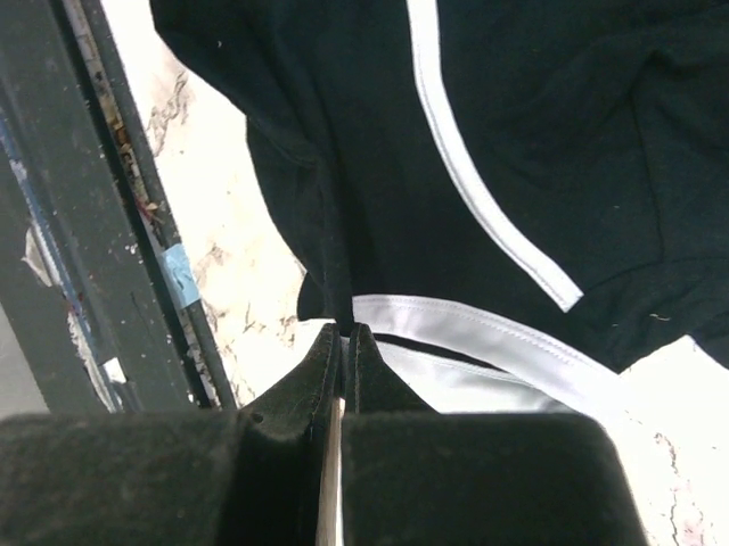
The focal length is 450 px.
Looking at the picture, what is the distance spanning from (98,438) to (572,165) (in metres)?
0.155

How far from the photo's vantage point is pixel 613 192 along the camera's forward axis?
0.487ft

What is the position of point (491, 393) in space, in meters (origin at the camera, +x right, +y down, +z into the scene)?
(0.051, 0.049, 0.185)

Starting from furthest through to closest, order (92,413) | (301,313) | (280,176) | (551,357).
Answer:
(92,413)
(301,313)
(280,176)
(551,357)

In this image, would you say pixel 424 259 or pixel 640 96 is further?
pixel 424 259

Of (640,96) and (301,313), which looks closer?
(640,96)

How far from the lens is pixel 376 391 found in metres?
0.089

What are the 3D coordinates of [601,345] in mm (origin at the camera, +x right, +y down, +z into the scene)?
(85, 26, 162)

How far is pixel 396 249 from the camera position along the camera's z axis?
177mm

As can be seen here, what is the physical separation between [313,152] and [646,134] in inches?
4.45

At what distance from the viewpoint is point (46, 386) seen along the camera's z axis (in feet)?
0.943

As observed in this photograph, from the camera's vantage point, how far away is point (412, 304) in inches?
7.05

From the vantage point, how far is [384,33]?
0.159 m

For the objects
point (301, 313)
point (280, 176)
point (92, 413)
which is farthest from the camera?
point (92, 413)

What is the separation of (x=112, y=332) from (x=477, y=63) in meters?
0.239

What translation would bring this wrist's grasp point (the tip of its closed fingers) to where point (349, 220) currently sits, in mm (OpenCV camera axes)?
(-1, -42, 29)

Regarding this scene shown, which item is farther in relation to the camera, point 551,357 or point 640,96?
point 551,357

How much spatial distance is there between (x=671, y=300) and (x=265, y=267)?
0.163m

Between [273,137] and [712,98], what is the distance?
14.5 cm

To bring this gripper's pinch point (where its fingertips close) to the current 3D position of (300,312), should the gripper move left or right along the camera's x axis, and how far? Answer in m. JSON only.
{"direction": "left", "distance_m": 0.026}

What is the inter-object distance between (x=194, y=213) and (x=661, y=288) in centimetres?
19.7

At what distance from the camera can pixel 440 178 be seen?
0.539 ft

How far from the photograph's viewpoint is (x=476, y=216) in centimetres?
16.3

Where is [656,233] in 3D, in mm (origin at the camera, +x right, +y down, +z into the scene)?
(96, -14, 146)

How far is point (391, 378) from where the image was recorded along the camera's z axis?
3.80 inches

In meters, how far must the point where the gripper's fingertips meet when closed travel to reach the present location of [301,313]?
0.066

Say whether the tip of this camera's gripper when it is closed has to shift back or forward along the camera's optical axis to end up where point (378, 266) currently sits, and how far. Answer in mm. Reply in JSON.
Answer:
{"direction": "forward", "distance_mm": 31}
